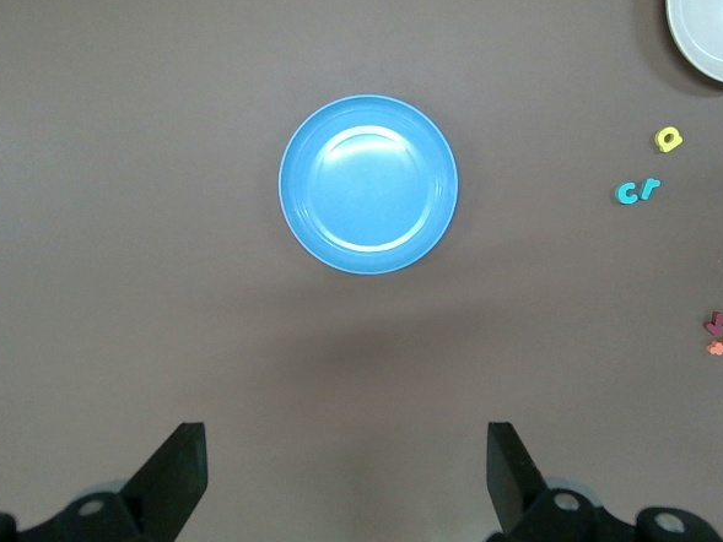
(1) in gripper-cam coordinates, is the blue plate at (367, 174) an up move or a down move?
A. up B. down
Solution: A. up
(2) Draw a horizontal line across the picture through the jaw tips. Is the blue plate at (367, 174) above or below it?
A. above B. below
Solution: A. above
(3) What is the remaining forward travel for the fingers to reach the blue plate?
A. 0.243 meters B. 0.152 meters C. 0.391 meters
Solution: C. 0.391 meters
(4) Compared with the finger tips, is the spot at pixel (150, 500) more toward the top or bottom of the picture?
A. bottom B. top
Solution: A. bottom
